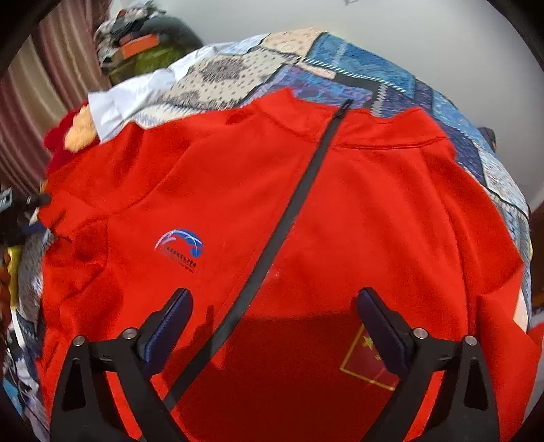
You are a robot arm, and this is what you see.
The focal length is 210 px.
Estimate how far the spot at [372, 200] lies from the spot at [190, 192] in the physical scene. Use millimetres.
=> 169 millimeters.
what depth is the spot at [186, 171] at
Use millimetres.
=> 206 millimeters.
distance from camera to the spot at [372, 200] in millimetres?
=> 143 millimeters.
